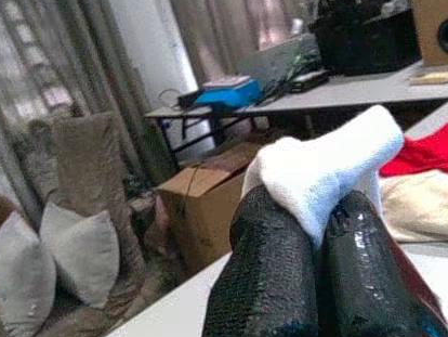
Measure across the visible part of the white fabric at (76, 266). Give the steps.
True size ≈ 18.6 cm
Edges: (72, 294), (84, 218)
Size in pixels = √((84 - 72)² + (294 - 218)²) = 77 px
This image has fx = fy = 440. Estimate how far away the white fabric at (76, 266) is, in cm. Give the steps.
Depth = focal length · true size / size in pixels = 440 · 18.6 / 77 = 106.3 cm
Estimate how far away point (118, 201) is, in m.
1.169
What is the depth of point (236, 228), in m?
0.075
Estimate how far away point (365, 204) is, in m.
0.077
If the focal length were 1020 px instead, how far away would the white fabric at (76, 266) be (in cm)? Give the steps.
Depth = focal length · true size / size in pixels = 1020 · 18.6 / 77 = 246.4 cm
